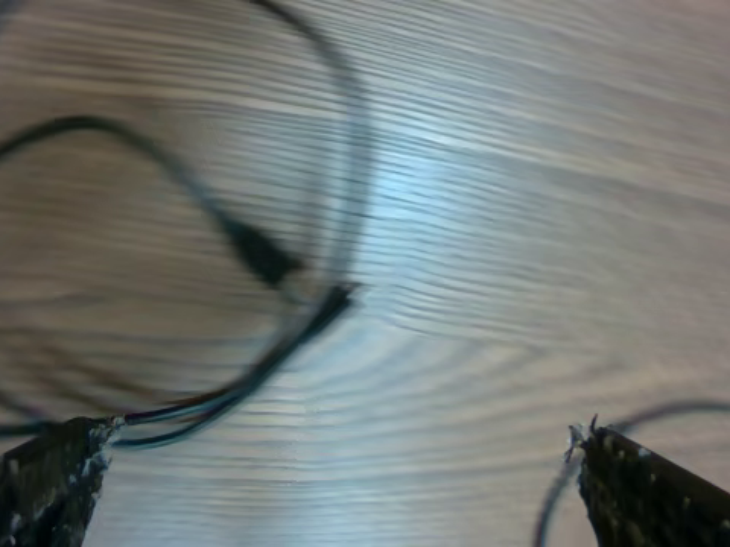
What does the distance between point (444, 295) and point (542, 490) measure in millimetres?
129

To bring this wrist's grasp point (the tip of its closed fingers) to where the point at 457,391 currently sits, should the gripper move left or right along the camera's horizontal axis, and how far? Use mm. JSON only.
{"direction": "right", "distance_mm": 51}

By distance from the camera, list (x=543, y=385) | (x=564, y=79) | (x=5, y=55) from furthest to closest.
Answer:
(x=543, y=385), (x=564, y=79), (x=5, y=55)

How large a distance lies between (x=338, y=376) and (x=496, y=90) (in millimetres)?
152

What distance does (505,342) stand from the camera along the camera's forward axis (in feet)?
0.83

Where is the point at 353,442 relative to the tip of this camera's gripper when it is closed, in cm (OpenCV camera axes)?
(-0.2, 5.0, 15.1)

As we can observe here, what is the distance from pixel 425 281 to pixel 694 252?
0.492ft

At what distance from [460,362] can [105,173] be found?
7.24 inches

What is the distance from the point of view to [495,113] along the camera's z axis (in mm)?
230

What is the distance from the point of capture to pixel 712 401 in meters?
0.29

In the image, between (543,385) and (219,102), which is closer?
(219,102)

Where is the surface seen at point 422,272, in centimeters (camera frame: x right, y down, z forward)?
(2.7, 0.0, 23.7)

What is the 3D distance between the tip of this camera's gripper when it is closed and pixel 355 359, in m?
0.14

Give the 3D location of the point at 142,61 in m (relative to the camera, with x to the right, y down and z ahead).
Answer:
(-0.090, -0.086, 0.196)

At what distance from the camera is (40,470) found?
7.5 centimetres

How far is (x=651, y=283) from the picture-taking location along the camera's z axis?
0.27m

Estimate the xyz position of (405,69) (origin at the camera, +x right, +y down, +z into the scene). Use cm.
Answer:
(1.8, -9.0, 21.8)

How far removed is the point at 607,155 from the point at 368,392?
0.17 meters

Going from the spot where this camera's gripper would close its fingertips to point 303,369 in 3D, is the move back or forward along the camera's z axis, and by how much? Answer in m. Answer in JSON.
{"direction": "forward", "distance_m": 0.138}

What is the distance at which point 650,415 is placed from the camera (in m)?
0.28

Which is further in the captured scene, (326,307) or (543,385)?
(543,385)

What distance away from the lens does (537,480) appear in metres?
0.27

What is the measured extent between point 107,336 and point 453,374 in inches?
6.45

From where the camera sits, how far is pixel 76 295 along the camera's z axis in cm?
20.6

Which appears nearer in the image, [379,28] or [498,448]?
[379,28]

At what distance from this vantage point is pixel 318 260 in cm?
22.6

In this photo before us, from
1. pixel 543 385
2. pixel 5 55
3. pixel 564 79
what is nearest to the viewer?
pixel 5 55
